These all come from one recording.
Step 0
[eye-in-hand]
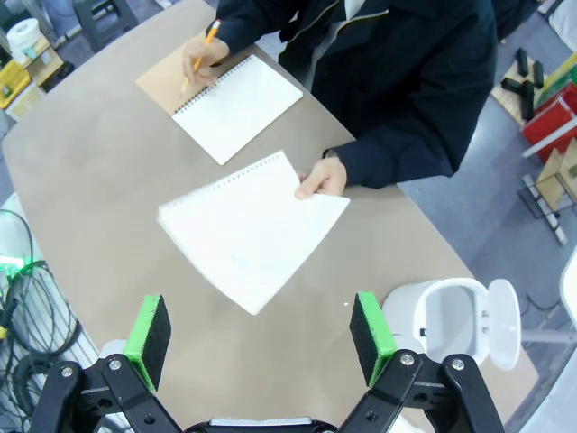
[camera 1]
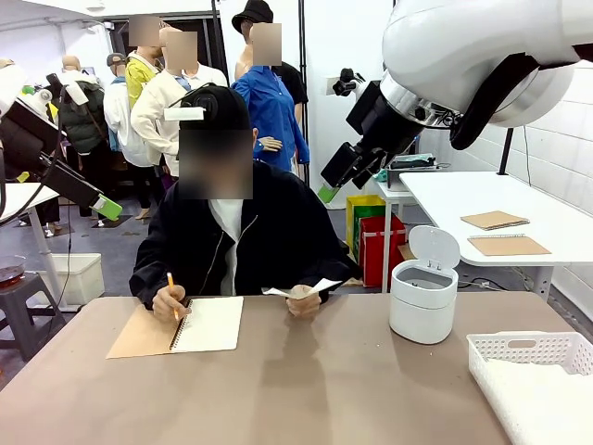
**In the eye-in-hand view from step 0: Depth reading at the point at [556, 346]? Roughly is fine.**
1.39 m.

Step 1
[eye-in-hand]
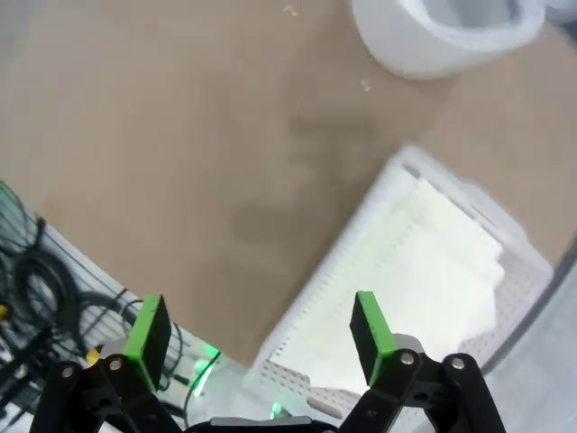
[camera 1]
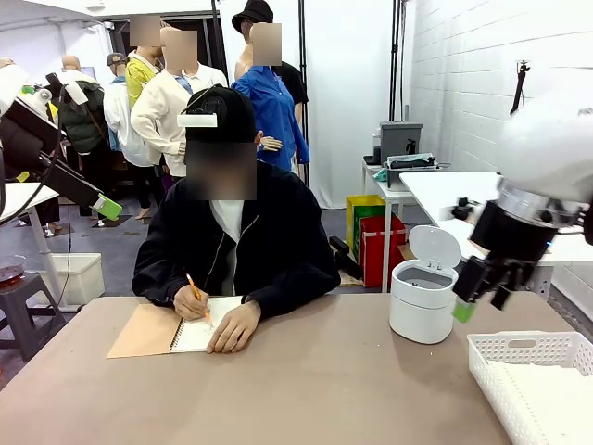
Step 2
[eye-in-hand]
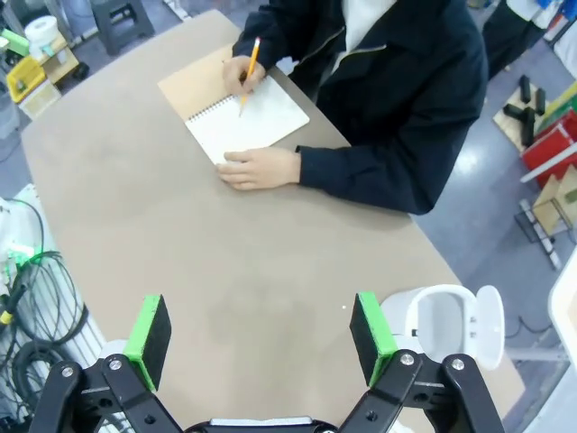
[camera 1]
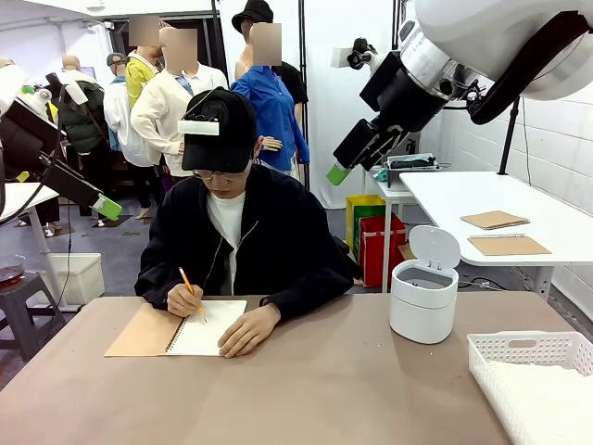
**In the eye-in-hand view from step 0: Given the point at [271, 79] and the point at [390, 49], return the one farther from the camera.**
The point at [271, 79].

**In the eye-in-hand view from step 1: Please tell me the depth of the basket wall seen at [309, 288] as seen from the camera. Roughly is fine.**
0.34 m.

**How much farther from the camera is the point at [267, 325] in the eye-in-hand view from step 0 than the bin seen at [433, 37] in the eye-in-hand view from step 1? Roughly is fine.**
0.33 m.

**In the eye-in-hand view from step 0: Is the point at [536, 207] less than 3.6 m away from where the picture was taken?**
Yes.

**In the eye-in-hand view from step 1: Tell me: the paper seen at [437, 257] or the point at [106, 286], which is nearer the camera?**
The paper seen at [437, 257].

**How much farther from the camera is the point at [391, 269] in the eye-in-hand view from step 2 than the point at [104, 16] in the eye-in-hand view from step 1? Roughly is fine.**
0.28 m.

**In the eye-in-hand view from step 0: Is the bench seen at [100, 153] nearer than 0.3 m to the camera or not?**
No.

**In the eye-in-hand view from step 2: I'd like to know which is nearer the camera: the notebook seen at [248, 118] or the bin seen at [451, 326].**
The bin.

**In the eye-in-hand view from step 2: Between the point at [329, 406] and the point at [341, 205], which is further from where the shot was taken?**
The point at [341, 205].

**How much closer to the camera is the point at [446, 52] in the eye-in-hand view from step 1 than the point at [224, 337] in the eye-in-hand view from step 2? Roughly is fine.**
0.33 m.

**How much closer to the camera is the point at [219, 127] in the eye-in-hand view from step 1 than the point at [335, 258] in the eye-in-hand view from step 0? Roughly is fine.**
0.21 m.

